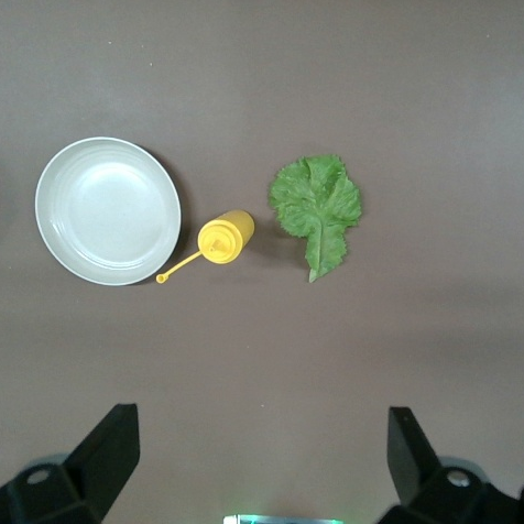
### After a 180-degree roll of the camera about its lens axis, is the lettuce leaf pictured to the left or right of the yellow squeeze bottle at (225, 235)?
Left

### If your gaze crosses the photo side to side and lands on the yellow squeeze bottle at (225, 235) later than the lettuce leaf, which edge is it heading toward, right or left?
Left

